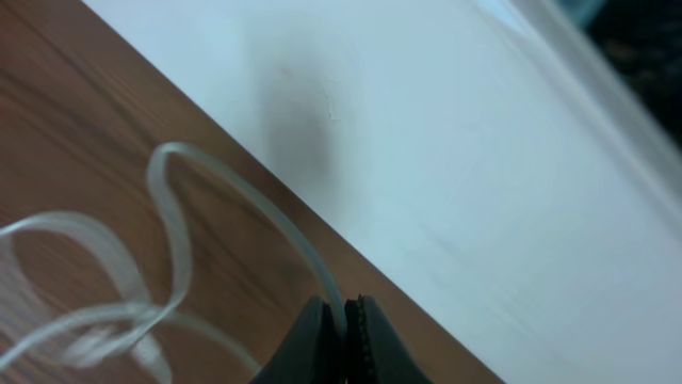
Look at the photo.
how far the spot at pixel (21, 127) from the spot at pixel (127, 145)
Measure in mm. Roughly is fine. Don't use digits.
=> Ninety-seven millimetres
Please report the distance between the lens and the spot at pixel (597, 114). Measure in mm. Roughly is fine. Don't use digits.
=> Two hundred ninety-four millimetres
Tell me the distance from the viewpoint to the spot at pixel (82, 100). Measure in mm. Roughly is fine. Don't use digits.
=> Four hundred eleven millimetres
